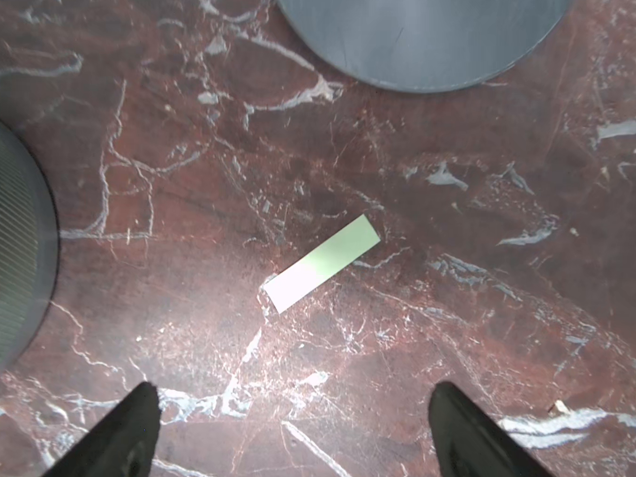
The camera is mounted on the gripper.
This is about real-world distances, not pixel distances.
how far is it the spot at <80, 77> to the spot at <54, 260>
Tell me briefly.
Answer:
~11.1 cm
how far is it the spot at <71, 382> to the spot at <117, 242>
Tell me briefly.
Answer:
~8.8 cm
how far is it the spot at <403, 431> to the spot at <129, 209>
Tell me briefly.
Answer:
~21.6 cm
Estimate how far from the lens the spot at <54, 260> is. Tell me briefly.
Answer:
Roughly 18.7 cm from the viewpoint.
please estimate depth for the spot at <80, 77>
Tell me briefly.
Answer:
The camera is 18.6 cm from the spot at <80, 77>.
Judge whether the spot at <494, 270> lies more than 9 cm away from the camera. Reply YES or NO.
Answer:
YES
